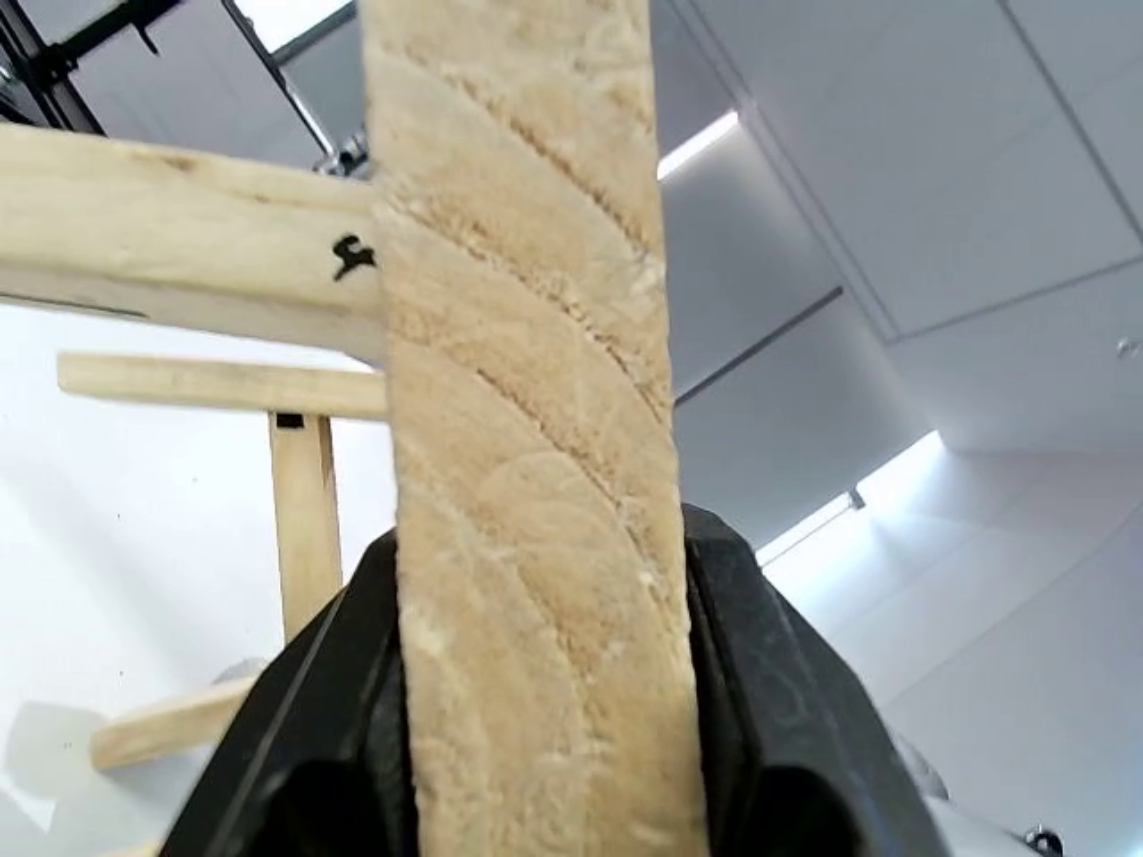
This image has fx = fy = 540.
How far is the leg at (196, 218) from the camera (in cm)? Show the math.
Physical size ≈ 2.7 cm
Endpoints: (177, 326), (208, 153)
Size in the image = √((208 - 177)² + (326 - 153)²) = 176 px
Depth = focal length × physical size / size in the image = 540 × 2.7 / 176 = 8.3 cm
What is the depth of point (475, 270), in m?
0.06
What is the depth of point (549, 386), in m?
0.06
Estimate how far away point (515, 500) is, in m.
0.06
